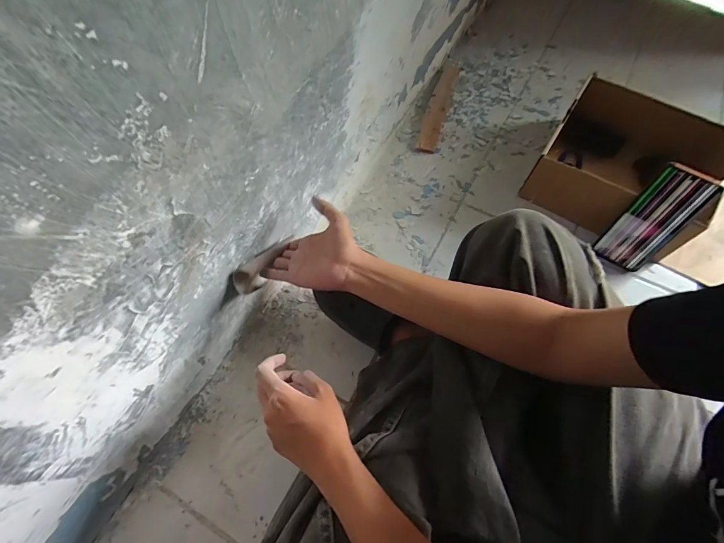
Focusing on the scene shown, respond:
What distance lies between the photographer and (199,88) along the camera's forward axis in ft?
0.869

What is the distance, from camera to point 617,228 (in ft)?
1.887

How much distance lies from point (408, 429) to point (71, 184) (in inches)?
13.39

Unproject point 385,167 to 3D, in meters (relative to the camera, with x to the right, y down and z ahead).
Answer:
(0.046, -0.206, 0.701)

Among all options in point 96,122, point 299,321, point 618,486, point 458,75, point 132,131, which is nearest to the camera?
point 96,122

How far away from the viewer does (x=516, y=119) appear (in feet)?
2.520

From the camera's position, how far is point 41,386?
262mm

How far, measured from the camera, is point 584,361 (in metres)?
0.315

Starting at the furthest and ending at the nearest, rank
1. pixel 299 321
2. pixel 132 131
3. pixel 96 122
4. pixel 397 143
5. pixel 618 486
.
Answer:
pixel 397 143
pixel 299 321
pixel 618 486
pixel 132 131
pixel 96 122

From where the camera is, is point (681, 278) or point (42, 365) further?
point (681, 278)

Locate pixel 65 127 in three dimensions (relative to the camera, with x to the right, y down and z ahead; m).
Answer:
(-0.165, -0.080, 0.197)

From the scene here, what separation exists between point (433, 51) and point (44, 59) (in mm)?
747

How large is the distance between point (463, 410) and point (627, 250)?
429 mm

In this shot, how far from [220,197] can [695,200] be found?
0.631 m

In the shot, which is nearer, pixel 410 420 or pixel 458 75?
pixel 410 420

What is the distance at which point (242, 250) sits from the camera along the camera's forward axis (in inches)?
16.75

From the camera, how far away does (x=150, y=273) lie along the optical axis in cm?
30.9

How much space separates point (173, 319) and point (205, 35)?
26.1cm

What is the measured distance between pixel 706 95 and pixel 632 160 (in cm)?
46.0

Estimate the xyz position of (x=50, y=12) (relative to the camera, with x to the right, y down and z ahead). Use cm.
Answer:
(-14.8, -12.3, 16.9)

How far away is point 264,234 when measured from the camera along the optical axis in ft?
1.490

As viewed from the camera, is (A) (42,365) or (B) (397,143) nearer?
(A) (42,365)

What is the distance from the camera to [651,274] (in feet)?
1.956
